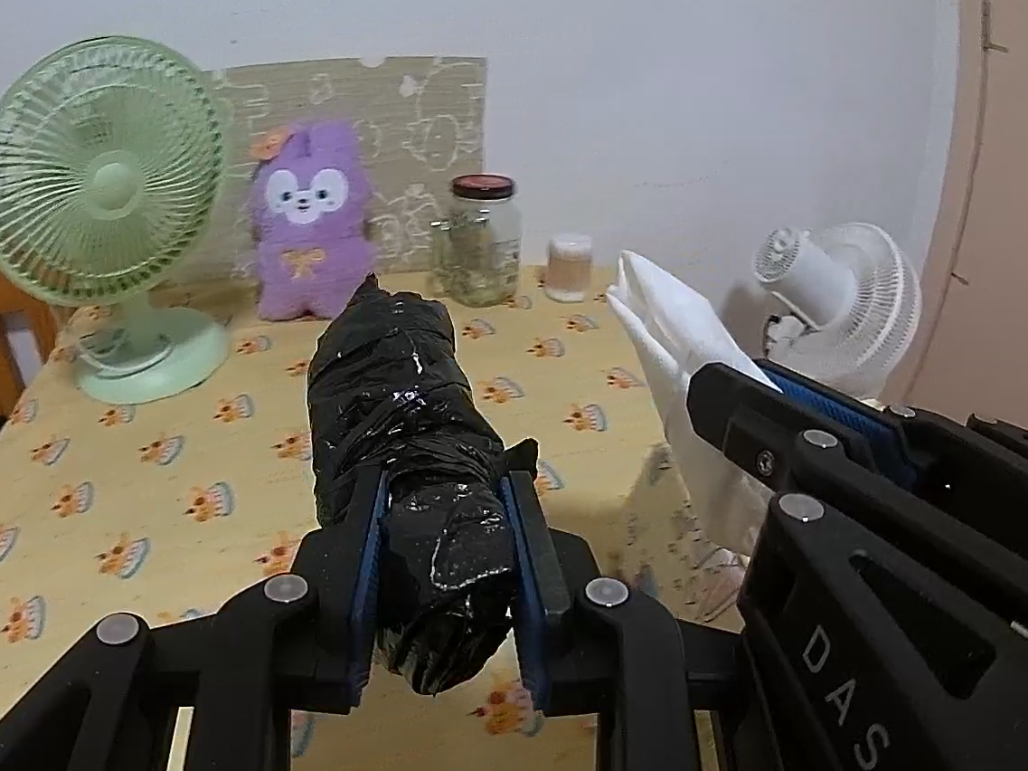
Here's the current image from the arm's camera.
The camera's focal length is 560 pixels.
1. In a horizontally flipped copy of this image, which side of the purple plush toy would the green desk fan be on, right or left?
right
2. If every pixel's x is replaced by the image width minus x, which side of the green desk fan does the purple plush toy land on, right or left?
left
